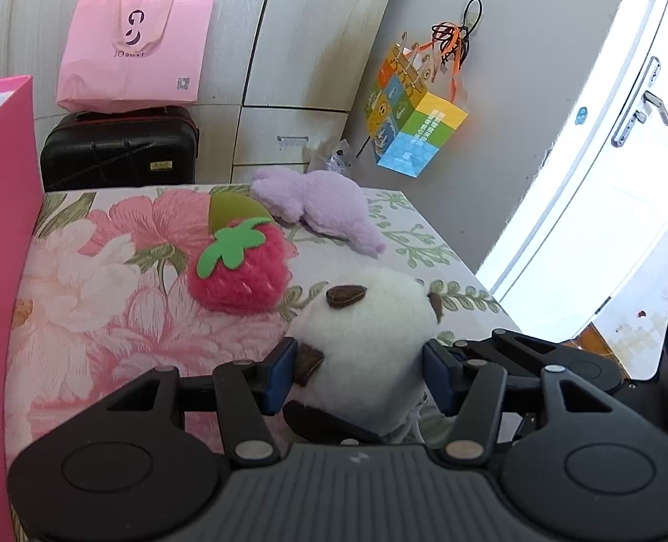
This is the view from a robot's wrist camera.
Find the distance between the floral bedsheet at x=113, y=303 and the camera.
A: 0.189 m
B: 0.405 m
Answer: A
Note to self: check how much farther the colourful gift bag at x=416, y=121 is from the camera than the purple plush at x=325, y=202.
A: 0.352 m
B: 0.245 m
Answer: A
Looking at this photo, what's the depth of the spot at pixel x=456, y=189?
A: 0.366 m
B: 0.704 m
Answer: B
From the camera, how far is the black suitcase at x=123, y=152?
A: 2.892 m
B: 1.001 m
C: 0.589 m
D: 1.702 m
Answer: C
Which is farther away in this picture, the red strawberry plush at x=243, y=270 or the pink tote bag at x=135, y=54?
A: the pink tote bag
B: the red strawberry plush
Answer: A
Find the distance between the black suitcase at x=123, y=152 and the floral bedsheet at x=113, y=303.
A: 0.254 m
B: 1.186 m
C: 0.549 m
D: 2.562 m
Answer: C
